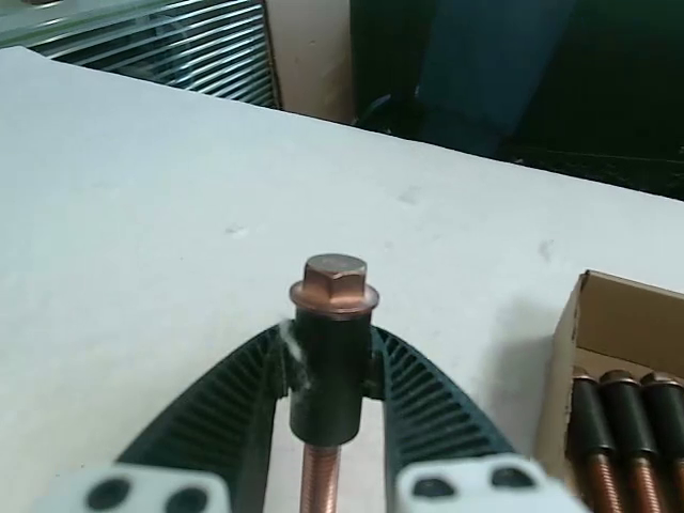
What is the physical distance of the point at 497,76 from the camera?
56.6 cm

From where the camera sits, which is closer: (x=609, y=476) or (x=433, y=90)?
(x=609, y=476)

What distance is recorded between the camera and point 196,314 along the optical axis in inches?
11.15

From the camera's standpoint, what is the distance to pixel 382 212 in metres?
0.375

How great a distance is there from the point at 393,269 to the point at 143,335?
0.514 feet

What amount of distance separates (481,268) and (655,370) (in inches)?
4.45

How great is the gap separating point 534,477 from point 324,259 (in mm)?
69

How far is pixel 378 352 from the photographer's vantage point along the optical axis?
12.1cm

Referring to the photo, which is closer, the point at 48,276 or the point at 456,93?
the point at 48,276

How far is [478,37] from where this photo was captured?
55.0 cm

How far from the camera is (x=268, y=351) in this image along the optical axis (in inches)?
4.67

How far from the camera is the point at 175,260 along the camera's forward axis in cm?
32.2

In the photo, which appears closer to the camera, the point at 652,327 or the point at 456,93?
the point at 652,327

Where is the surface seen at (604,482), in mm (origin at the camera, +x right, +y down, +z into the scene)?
(109, 98, 209)

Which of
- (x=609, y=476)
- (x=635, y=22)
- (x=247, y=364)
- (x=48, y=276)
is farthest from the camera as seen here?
(x=635, y=22)

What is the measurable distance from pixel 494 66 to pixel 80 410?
530 mm

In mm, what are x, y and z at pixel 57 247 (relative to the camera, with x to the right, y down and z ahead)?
(-199, -6, 327)

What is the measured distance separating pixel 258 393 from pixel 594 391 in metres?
0.203

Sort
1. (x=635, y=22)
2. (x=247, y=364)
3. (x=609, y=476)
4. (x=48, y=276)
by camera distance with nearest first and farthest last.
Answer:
(x=247, y=364)
(x=609, y=476)
(x=48, y=276)
(x=635, y=22)

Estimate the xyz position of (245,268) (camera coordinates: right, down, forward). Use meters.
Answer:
(-0.070, 0.008, 0.317)

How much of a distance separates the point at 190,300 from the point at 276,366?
19.2cm

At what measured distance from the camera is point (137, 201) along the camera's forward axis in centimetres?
37.6

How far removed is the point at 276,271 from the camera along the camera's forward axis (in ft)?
1.035
